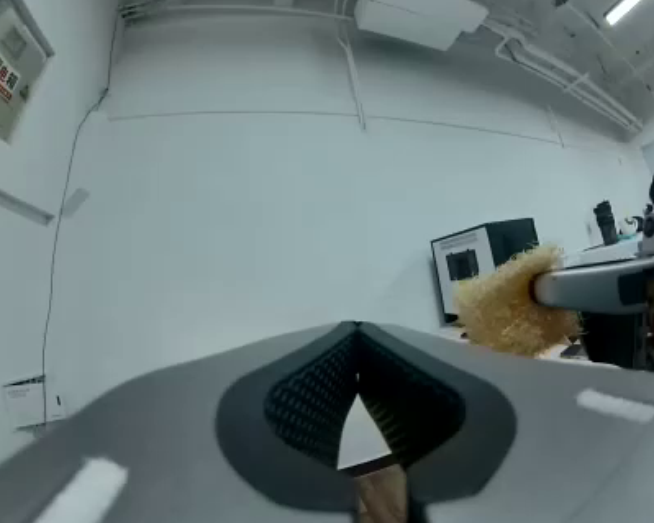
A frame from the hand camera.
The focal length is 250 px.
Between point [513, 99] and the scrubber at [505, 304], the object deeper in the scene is point [513, 99].
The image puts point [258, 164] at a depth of 1.27m.
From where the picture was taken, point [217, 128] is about 1.24m away.
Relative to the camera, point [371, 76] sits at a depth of 1.44m.
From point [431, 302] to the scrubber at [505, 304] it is 1.32m.
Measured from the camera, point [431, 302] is 1.37m away.
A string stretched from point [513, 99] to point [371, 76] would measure 1.63m.
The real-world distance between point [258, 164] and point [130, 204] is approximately 0.74m.
